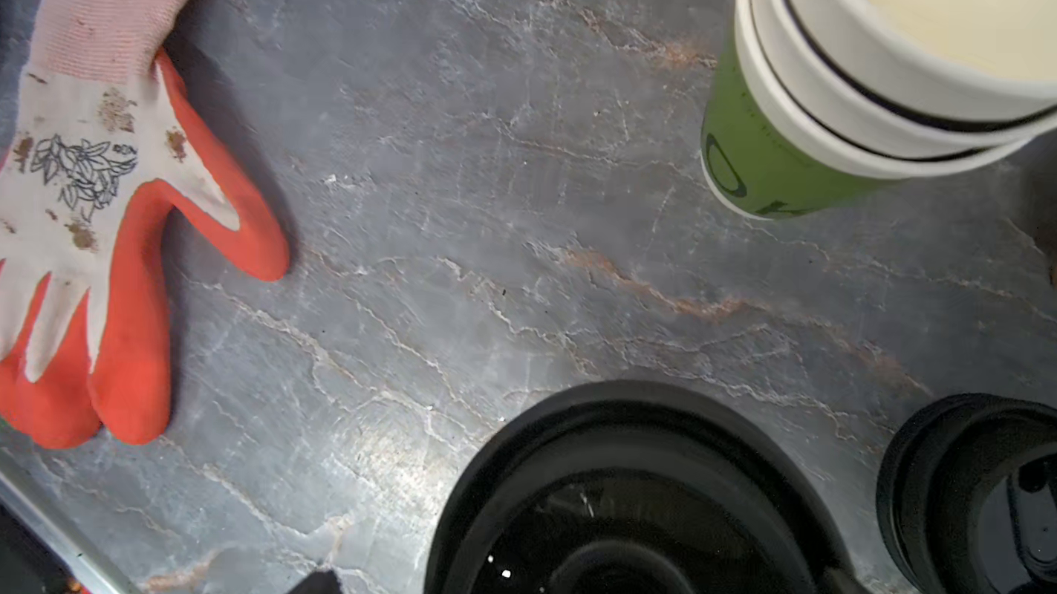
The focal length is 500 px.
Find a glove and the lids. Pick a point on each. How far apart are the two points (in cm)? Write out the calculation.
Glove: pixel (77, 195), depth ≈ 21.9 cm
Lids: pixel (1003, 503), depth ≈ 18.9 cm
Gap in the image plane ≈ 39.8 cm
Depth gap = 21.9 − 18.9 = 3.0 cm
Distance = √(gap in the image plane² + depth gap²) = √(39.8² + 3.0²) = 39.9 cm
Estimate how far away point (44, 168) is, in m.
0.221
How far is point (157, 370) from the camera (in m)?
0.224
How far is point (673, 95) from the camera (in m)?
0.233
